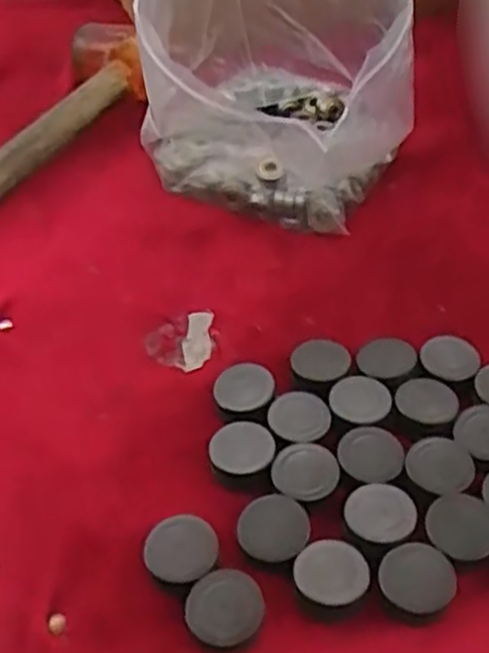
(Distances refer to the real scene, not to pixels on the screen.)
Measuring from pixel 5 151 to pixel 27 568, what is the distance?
31.8 centimetres

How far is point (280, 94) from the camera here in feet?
2.003

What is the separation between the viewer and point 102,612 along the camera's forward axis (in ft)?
1.116

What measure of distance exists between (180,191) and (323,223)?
0.354ft

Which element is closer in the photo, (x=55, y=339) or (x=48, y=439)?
(x=48, y=439)

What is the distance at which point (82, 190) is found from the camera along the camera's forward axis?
0.575m

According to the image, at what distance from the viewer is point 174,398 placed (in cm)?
42.3

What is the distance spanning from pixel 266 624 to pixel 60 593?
0.094 metres

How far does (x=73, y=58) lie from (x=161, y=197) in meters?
0.202

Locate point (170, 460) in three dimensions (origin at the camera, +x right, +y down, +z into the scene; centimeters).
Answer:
(-3.7, 6.7, 38.8)

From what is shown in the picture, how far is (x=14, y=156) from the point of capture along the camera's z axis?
0.561 m

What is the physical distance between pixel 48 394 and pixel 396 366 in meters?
0.194

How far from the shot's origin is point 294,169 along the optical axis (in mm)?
514

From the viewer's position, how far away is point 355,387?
0.408 metres

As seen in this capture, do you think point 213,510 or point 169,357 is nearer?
point 213,510

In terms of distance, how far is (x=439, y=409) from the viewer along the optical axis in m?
0.396

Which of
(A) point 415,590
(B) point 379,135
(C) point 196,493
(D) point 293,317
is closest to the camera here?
(A) point 415,590

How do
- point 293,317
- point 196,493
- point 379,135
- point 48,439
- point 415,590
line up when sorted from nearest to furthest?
point 415,590 → point 196,493 → point 48,439 → point 293,317 → point 379,135

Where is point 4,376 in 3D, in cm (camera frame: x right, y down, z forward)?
(-13.9, 2.9, 45.3)

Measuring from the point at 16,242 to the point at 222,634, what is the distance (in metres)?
0.317

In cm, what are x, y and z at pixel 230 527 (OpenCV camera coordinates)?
(-0.7, 9.3, 35.5)

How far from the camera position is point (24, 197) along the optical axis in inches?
22.23
